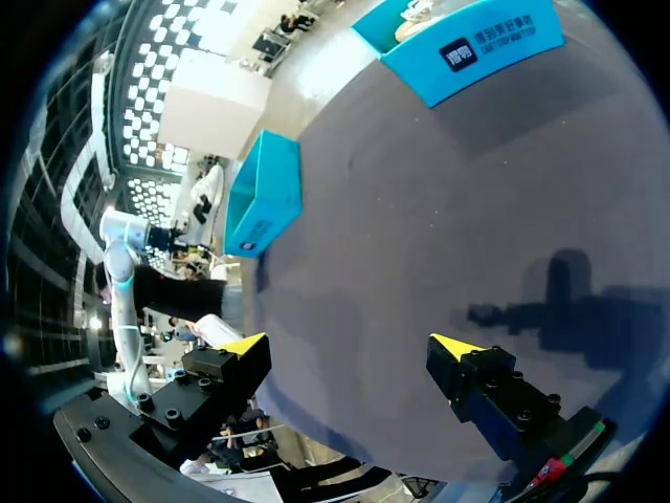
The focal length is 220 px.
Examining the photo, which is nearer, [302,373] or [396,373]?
[396,373]

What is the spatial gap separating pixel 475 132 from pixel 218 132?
640.6 cm

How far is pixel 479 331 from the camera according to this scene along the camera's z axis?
0.237 metres

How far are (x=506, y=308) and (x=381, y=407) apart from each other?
271 mm

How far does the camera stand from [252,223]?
590 millimetres

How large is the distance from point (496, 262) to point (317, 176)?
47.2cm

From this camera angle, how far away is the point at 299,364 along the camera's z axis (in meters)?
0.529

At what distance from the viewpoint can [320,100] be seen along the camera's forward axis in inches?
91.45

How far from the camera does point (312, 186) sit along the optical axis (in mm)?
567

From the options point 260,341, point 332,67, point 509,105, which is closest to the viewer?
point 260,341

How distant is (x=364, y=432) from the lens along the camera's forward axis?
1.127 ft

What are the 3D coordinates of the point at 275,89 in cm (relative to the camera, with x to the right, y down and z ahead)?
(-187.3, -425.4, 416.6)

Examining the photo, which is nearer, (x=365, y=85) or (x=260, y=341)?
(x=260, y=341)

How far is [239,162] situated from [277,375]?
19.696ft

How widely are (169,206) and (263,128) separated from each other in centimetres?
435.1

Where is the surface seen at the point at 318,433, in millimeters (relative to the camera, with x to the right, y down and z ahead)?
(-83, 471, 449)

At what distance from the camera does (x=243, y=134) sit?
4808 millimetres

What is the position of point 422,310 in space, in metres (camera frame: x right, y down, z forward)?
(0.107, 0.078, 0.305)

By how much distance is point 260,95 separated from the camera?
434.5 centimetres

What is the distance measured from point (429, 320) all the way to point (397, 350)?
7.8cm

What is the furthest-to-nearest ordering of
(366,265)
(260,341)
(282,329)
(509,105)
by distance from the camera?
(282,329) → (366,265) → (509,105) → (260,341)

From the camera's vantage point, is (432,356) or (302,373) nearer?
(432,356)

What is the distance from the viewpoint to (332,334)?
0.446 metres
